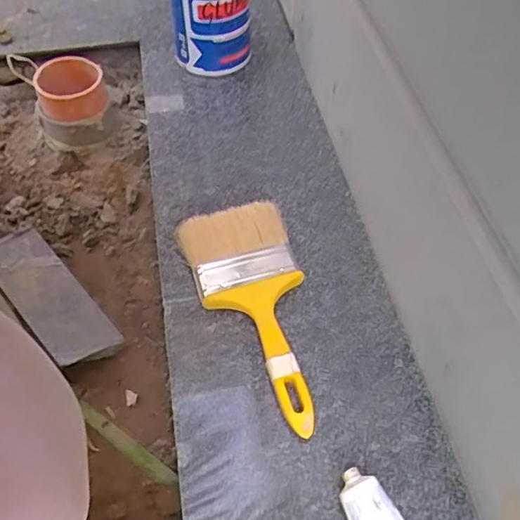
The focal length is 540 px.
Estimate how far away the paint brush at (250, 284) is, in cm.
48.9
